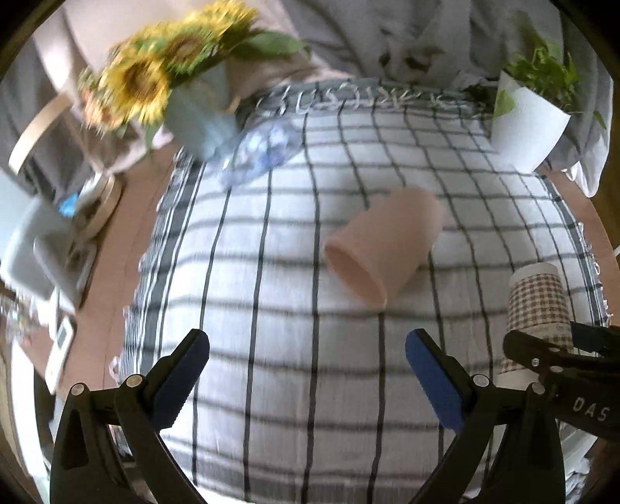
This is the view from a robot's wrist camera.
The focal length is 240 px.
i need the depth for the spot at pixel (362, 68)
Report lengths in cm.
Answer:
33.6
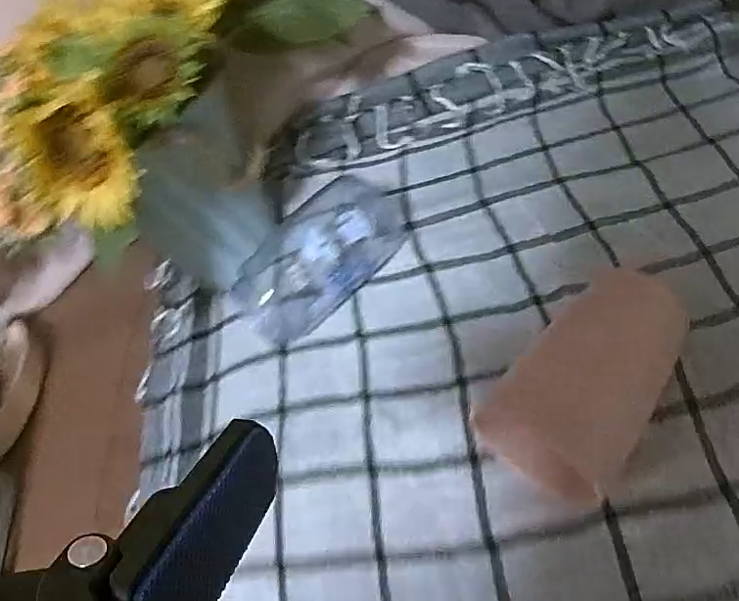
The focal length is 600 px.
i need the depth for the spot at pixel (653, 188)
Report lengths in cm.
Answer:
38.9
